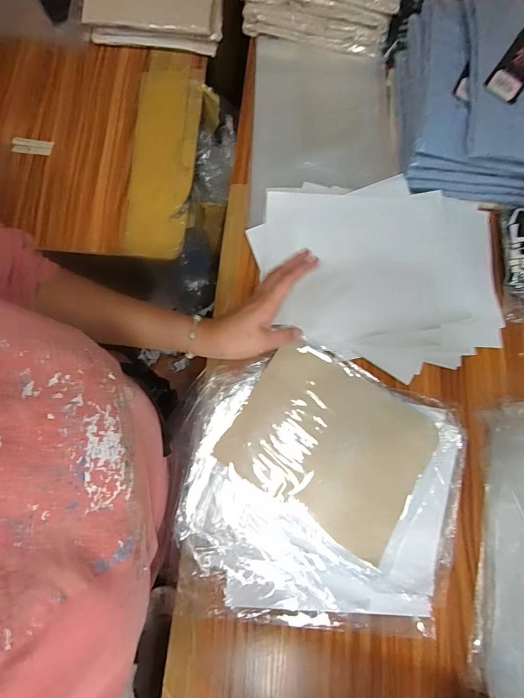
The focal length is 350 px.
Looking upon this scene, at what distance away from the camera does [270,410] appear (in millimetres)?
480

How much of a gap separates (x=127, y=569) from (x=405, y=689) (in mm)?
414

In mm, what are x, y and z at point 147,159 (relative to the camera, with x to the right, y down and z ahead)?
(-197, -327, 607)

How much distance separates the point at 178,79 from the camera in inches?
25.57

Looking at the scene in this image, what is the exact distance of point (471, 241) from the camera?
54.7 centimetres

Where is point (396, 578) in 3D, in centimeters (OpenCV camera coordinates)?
(16.6, 28.4, 43.6)

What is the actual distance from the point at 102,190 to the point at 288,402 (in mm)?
453

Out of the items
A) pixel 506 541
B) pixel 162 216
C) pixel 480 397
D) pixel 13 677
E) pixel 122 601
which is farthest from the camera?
pixel 162 216

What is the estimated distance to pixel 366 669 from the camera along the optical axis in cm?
43.8

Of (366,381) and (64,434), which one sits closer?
(64,434)

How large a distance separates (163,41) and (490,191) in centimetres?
60.6

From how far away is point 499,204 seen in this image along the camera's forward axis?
0.56 m

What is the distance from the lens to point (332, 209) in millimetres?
530

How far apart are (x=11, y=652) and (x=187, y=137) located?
2.159 ft

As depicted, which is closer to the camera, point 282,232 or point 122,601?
point 122,601

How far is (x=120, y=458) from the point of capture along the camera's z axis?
248 millimetres

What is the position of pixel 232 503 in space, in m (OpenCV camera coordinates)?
(-0.037, 0.200, 0.454)

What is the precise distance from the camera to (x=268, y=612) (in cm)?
43.5

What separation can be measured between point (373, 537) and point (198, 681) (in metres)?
0.27

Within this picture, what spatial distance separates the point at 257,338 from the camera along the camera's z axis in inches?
14.78

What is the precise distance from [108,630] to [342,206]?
1.782 ft

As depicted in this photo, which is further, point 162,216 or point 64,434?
point 162,216

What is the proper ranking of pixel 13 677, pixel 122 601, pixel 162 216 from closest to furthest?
pixel 13 677
pixel 122 601
pixel 162 216
